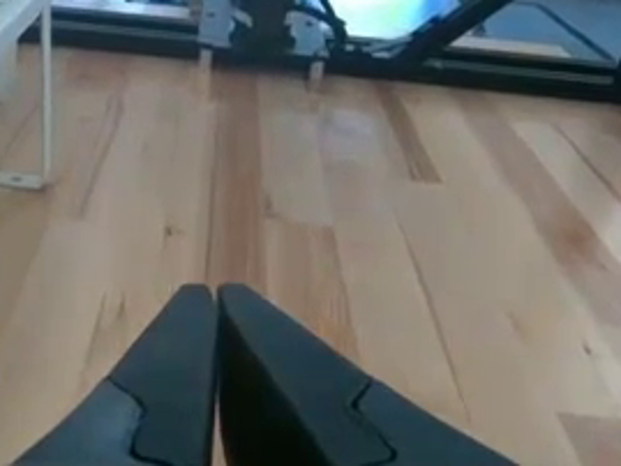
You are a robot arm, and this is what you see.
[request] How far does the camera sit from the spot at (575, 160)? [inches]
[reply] Depth: 26 in.
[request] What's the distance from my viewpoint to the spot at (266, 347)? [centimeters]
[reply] 8 cm, roughly.
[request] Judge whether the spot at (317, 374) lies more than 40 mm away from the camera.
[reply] Yes
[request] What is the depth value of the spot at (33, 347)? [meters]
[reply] Maybe 0.34 m.
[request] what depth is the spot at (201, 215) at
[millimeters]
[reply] I'd say 473 mm.
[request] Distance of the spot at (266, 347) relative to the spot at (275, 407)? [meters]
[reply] Around 0.01 m.
